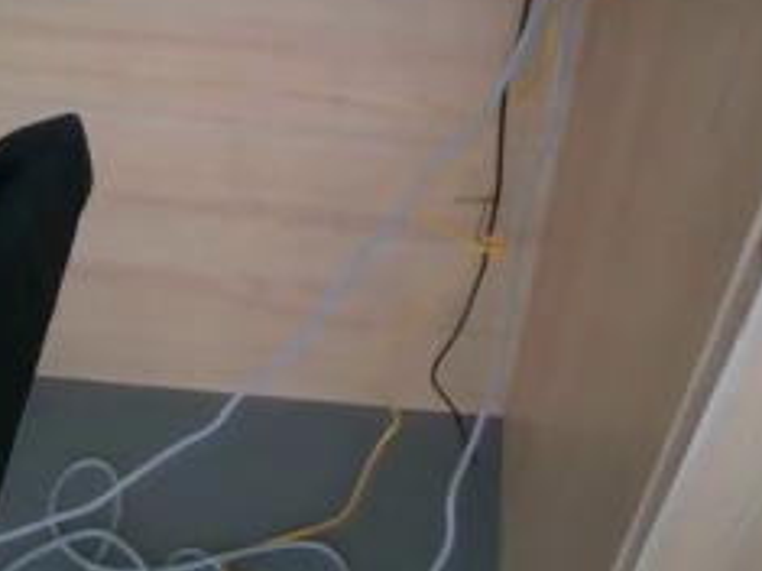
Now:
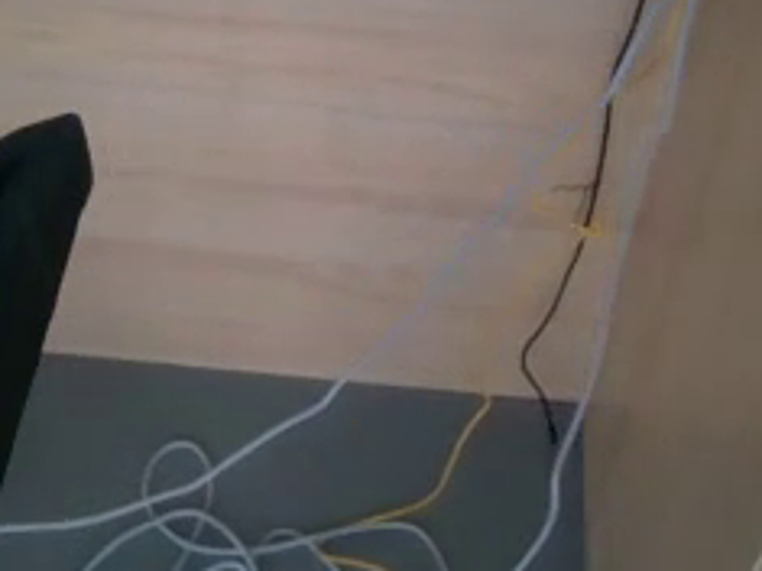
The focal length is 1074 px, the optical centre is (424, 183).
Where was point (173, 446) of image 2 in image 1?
[82, 463]
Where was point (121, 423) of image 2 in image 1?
[30, 441]
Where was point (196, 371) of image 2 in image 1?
[109, 387]
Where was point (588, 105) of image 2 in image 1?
[481, 116]
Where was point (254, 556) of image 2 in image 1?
out of view
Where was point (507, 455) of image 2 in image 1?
[417, 471]
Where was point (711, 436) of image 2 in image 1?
[578, 460]
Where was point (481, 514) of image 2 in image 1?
[393, 532]
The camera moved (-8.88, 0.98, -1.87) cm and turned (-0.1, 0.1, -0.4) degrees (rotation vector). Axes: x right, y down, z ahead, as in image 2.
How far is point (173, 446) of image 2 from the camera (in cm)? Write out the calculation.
In image 1: (82, 463)
Lens distortion: small
Without the rotation = (82, 463) rotated by (0.1, -0.1, 0.4) degrees = (78, 459)
Parallax in x = 78 − 173 = -95 px
Pixels from centre = 78 − 424 = -346 px
Depth = (focal length × move right − pixels from centre × move ahead) ÷ parallax = (1074 × (-8.88) − (-346) × (-1.87)) ÷ (-95) = (-9537.12 − 647.02) ÷ (-95) = -10184.14 ÷ (-95) = 107.2 cm
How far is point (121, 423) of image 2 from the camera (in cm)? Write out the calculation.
In image 1: (30, 441)
Lens distortion: small
Without the rotation = (30, 441) rotated by (0.1, -0.1, 0.4) degrees = (26, 436)
Parallax in x = 26 − 121 = -95 px
Pixels from centre = 26 − 424 = -398 px
Depth = (focal length × move right − pixels from centre × move ahead) ÷ parallax = (1074 × (-8.88) − (-398) × (-1.87)) ÷ (-95) = (-9537.12 − 744.26) ÷ (-95) = -10281.38 ÷ (-95) = 108.2 cm
